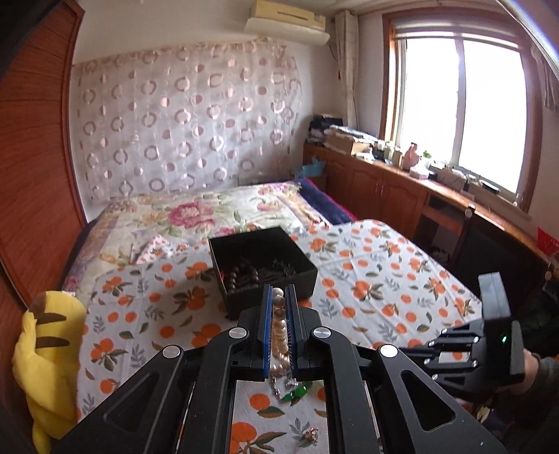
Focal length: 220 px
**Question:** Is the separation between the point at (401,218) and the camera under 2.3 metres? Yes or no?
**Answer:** yes

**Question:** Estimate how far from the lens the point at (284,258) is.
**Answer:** 36.8 centimetres

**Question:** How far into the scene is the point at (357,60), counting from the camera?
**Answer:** 157.2 centimetres

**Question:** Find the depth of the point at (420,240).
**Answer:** 135.0 centimetres

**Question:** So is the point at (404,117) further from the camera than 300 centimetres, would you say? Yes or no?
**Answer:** no

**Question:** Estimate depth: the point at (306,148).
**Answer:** 222.8 centimetres

